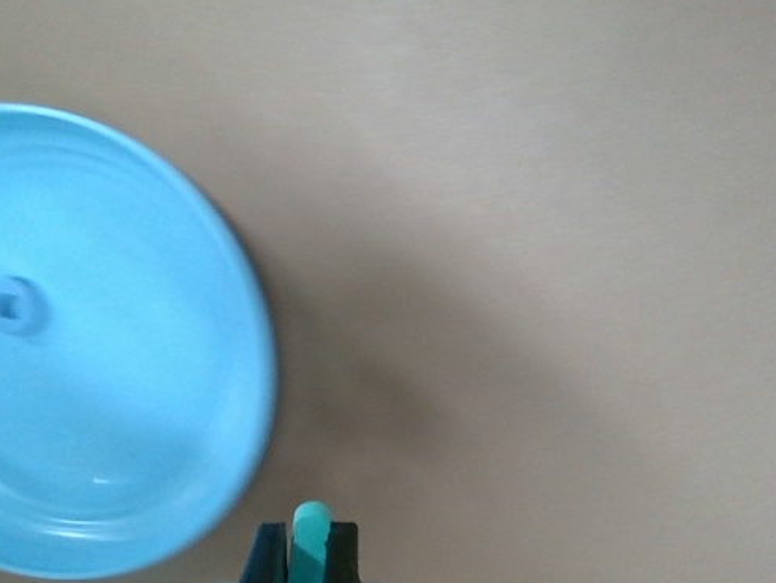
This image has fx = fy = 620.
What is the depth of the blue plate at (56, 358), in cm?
25.9
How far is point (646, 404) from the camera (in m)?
0.25
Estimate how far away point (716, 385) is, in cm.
24.3
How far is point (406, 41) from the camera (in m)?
0.23
